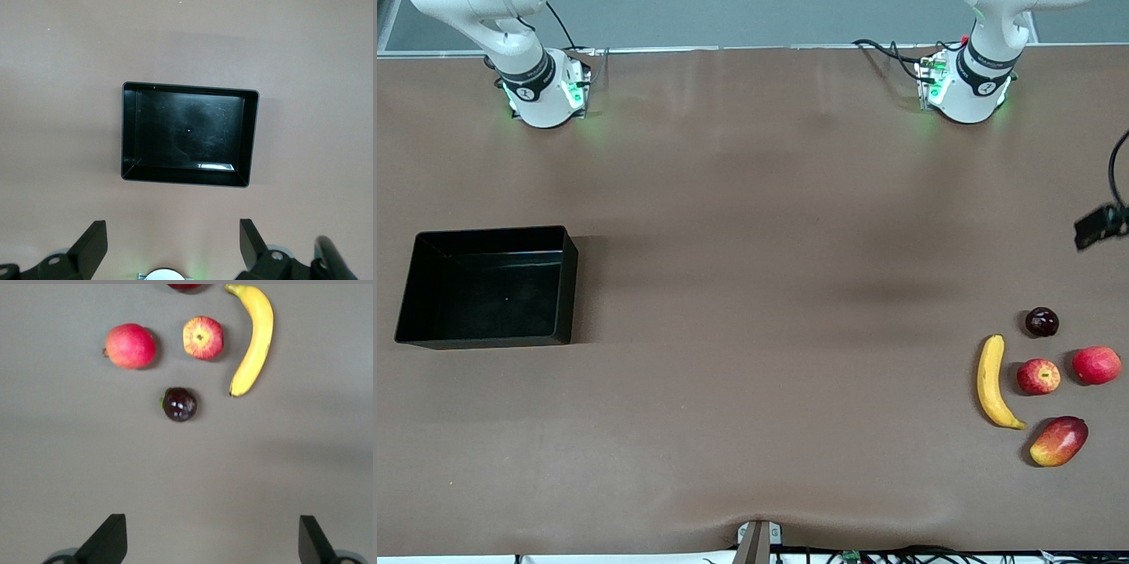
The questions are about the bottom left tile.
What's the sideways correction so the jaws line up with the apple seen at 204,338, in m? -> It's 0.033m left.
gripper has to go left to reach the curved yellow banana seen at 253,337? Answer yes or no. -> No
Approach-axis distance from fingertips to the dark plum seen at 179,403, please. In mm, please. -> 335mm more.
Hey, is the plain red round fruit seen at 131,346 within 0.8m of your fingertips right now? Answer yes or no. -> Yes
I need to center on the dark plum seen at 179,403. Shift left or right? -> Pretty sure it's left.
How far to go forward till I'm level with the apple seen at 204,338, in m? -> The apple seen at 204,338: 0.310m.
